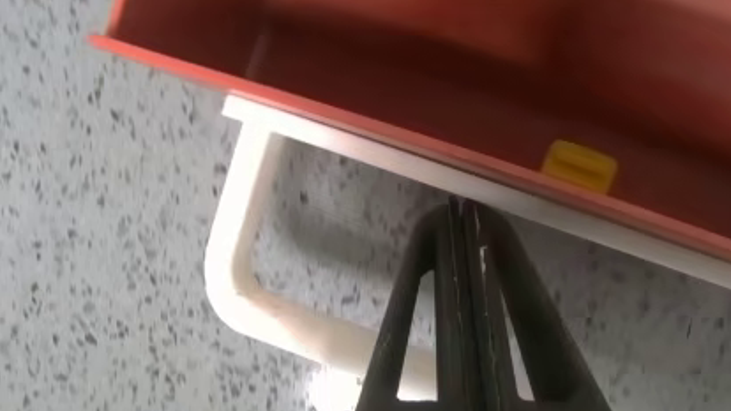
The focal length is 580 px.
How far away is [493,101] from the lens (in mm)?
153

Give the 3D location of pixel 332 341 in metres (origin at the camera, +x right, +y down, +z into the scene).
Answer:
(-0.008, 0.033, 0.140)

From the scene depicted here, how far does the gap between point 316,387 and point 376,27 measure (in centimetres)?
11.0

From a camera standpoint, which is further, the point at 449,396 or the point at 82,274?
the point at 82,274

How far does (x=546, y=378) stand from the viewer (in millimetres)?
80

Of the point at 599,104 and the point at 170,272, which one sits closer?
the point at 599,104

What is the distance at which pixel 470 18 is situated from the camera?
0.517 ft

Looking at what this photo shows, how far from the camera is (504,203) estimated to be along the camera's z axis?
0.118 m

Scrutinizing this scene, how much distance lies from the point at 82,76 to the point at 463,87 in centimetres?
12.4

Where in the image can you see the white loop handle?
[251,284]

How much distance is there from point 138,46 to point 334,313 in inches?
3.66

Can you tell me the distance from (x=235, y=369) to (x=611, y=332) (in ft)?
0.388

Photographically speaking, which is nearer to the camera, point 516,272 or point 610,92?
point 516,272

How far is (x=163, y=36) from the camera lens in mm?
133

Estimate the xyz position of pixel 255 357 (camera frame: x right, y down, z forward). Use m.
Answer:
(-0.035, 0.049, 0.185)

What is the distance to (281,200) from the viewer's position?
18.2 cm

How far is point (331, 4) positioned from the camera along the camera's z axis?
165 mm

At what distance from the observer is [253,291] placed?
14.5 centimetres
